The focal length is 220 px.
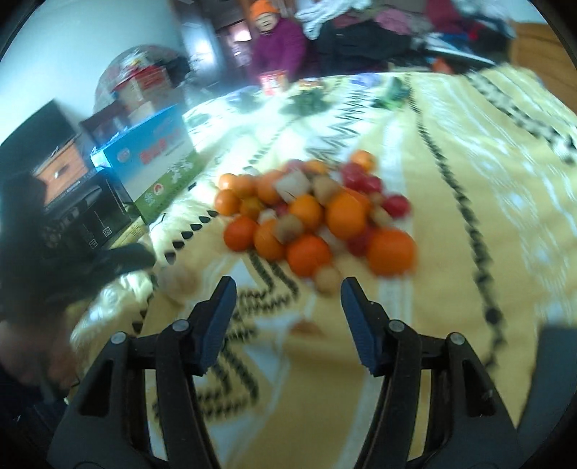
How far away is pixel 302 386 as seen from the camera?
12.5cm

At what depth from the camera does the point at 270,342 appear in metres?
0.143

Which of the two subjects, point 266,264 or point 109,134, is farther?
point 109,134

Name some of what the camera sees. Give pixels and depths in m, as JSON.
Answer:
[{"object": "small tan fruit", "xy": [326, 280], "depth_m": 0.176}]

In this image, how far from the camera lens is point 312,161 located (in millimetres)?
277

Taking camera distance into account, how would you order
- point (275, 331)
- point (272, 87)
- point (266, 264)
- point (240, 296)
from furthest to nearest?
point (272, 87)
point (266, 264)
point (240, 296)
point (275, 331)

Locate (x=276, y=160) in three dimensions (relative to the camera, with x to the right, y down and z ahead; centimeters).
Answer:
(-1.4, -11.9, 36.5)

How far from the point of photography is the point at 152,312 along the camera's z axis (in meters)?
0.191

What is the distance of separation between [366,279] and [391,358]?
0.399ft

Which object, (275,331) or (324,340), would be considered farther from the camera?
(275,331)

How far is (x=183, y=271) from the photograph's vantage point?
21.7cm

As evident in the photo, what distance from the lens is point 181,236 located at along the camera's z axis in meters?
0.258

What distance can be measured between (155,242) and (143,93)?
5.886 ft

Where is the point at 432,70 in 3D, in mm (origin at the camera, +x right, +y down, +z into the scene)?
(825, -893, 784)

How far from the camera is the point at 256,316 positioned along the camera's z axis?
0.170 meters

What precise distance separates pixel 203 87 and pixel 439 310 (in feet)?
8.558

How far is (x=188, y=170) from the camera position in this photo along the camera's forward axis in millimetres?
397

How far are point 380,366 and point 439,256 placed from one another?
0.147 m
